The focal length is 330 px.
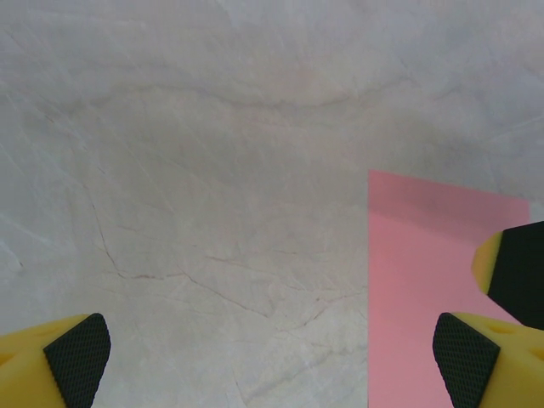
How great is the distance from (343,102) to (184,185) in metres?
0.144

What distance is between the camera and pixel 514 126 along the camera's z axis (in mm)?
344

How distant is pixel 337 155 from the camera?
0.253 m

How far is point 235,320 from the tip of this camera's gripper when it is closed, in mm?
119

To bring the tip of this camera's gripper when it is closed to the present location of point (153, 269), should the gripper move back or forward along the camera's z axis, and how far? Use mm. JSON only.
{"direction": "forward", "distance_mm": 99}

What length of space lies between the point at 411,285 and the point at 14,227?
265 millimetres

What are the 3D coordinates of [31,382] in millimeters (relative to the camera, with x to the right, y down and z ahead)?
(-47, 35, 65)

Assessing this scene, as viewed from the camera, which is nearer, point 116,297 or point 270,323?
point 116,297

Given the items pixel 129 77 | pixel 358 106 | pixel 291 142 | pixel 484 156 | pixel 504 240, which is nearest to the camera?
pixel 504 240

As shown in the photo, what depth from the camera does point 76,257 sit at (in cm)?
17.9

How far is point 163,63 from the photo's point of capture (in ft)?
0.702

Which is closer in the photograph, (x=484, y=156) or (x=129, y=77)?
(x=129, y=77)

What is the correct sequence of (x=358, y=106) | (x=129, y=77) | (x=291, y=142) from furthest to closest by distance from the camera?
(x=358, y=106) → (x=291, y=142) → (x=129, y=77)

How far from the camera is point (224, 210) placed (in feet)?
0.701

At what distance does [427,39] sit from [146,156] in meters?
0.284

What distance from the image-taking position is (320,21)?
0.882 feet

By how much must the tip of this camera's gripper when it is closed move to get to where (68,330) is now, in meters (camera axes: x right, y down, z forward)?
(-0.048, -0.006, -0.015)

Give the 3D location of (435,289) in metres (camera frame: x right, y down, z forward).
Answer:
(0.137, 0.068, 0.269)

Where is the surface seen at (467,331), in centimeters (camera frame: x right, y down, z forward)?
(4.8, 3.0, 7.9)

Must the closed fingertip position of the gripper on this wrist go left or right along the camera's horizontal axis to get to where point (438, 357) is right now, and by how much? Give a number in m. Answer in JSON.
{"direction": "right", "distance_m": 0.047}

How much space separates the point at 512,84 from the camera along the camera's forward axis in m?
0.355

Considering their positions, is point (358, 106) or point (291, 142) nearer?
point (291, 142)

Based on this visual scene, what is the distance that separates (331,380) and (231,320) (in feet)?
0.269

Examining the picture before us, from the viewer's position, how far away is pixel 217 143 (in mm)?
219

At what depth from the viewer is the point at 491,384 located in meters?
0.071

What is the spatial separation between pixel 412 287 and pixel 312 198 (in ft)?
0.359

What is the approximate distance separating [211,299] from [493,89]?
13.77 inches
